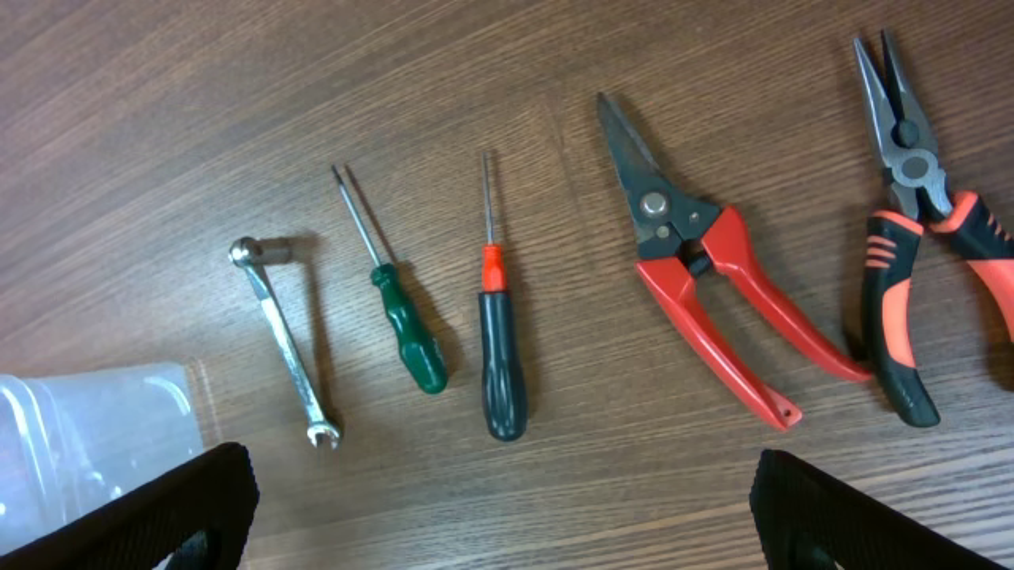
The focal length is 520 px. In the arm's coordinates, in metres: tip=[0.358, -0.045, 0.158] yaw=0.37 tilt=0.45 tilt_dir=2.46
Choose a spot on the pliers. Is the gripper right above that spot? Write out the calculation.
Pliers: pixel (677, 220)
Going straight down, the gripper lands at: (583, 340)
Offset right in the picture ≈ 0.043 m
Offset up in the picture ≈ 0.058 m
Picture right, in the arm's axes = (cos(yaw), sin(yaw)) = (cos(0.37), sin(0.37)) = (0.932, 0.362)
Picture up, in the arm's axes = (-sin(yaw), cos(yaw)) = (-0.362, 0.932)
Move = offset right × picture right + offset up × picture up = 0.043 × (0.932, 0.362) + 0.058 × (-0.362, 0.932) = (0.019, 0.070) m
New position = tip + move = (0.358, -0.045) + (0.019, 0.070) = (0.377, 0.025) m
Distance to move = √(0.019² + 0.070²) = 0.073 m
Lined up (within 0.02 m)? 0.073 ≥ 0.02, so no
